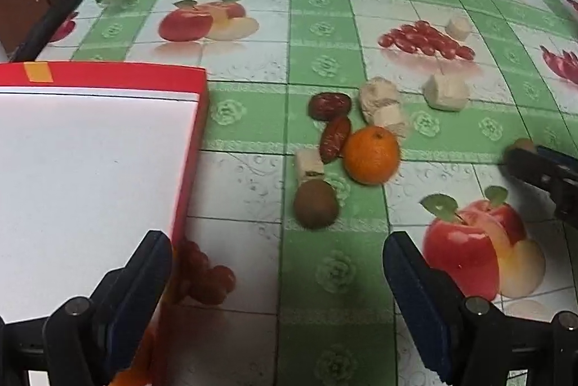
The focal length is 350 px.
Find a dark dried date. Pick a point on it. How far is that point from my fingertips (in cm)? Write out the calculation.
Where the fingertips would meet: pixel (277, 233), depth ≈ 13.1 cm
Dark dried date: pixel (326, 106), depth ≈ 21.5 cm
Ahead = object depth - fingertip depth = 21.5 - 13.1 = 8.4 cm
Right of the fingertips ≈ 3.0 cm
Down from the fingertips ≈ -5.8 cm
Straight-line distance = √(ahead² + right² + down²) = √(8.4² + 3.0² + (-5.8)²) = 10.6 cm
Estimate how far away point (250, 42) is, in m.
0.271
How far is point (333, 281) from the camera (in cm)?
16.2
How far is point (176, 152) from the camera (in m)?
0.201
